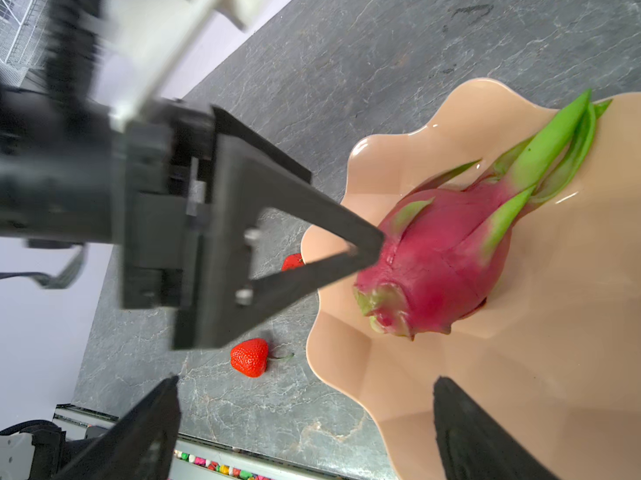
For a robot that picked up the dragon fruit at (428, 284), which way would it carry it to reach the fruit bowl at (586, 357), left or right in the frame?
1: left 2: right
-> 2
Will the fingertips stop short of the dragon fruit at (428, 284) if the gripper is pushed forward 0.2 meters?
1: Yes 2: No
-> 2
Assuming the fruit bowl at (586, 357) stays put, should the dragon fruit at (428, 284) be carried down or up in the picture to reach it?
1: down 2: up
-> 1
